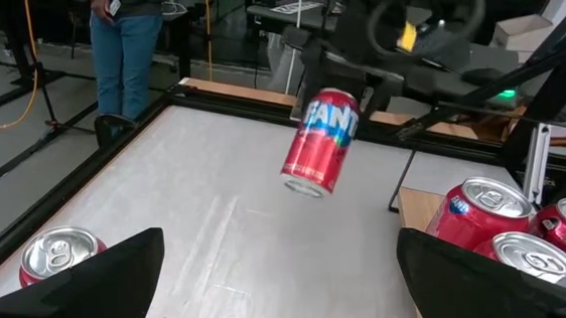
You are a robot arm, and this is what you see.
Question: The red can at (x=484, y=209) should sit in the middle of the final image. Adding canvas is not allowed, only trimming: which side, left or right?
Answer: left

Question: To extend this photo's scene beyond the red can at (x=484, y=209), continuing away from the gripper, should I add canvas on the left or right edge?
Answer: right

